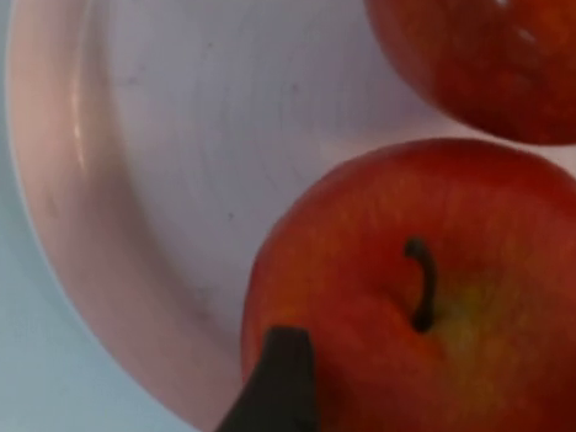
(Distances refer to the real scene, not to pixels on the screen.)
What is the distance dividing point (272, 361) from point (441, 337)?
0.04 meters

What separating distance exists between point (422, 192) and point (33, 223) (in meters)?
0.10

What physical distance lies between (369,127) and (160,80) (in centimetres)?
5.6

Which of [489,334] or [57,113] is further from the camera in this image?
[57,113]

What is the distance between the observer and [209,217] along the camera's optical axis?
19.8cm

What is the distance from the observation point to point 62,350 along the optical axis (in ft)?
0.67

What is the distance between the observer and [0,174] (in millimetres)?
197

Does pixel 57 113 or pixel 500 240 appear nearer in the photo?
pixel 500 240

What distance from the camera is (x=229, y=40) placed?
191 millimetres

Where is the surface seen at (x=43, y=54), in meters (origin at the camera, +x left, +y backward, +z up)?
(0.059, -0.180, 0.039)

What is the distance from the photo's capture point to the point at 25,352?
205mm

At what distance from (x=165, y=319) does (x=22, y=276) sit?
0.04 meters

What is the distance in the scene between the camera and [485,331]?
12.6cm

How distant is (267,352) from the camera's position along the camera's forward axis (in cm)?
9.9

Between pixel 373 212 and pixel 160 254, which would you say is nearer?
pixel 373 212

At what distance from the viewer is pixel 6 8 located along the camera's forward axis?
19.1 cm

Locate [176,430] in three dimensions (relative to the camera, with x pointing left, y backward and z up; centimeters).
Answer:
(3.1, -20.6, -6.0)

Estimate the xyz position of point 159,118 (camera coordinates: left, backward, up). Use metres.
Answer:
(0.034, -0.193, 0.025)

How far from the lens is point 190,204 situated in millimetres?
197

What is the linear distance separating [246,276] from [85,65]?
0.226 feet
